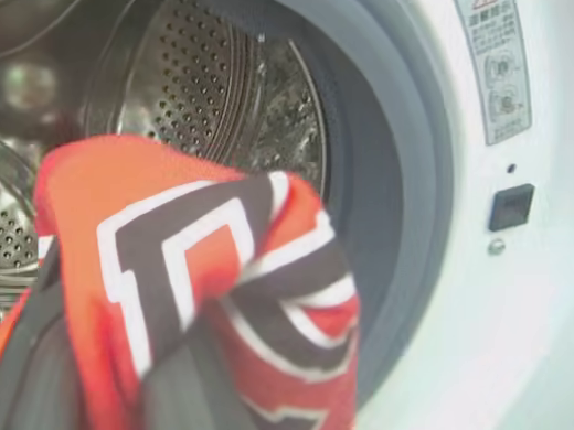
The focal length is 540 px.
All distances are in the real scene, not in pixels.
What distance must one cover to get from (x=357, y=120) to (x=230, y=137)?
0.407m

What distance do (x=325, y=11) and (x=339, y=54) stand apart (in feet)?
0.095

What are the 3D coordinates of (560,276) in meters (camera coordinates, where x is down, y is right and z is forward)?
(0.032, 0.140, 0.343)

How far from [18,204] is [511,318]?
477mm

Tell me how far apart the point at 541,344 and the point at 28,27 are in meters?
0.480

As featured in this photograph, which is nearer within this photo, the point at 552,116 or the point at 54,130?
the point at 552,116

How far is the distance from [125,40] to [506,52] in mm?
403

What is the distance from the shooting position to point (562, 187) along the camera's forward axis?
0.321 metres

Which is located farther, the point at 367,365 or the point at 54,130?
the point at 54,130

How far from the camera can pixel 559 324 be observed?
0.354 meters

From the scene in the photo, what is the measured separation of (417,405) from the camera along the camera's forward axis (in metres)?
0.370

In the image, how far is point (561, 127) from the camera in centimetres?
30.3

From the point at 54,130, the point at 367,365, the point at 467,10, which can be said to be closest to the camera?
the point at 467,10

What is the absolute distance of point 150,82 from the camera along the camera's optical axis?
595mm

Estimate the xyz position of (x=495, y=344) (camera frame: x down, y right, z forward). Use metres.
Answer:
(0.073, 0.114, 0.363)

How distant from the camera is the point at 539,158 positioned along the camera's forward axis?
311 millimetres

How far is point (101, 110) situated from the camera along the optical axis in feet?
1.879

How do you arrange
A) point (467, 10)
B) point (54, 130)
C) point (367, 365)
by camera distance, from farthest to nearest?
point (54, 130), point (367, 365), point (467, 10)

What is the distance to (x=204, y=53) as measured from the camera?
619mm

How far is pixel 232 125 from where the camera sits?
2.193ft

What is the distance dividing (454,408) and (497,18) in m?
0.233

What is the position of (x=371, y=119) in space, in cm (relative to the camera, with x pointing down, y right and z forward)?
(-4.3, 3.6, 26.5)

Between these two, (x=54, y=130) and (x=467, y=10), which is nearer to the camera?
(x=467, y=10)
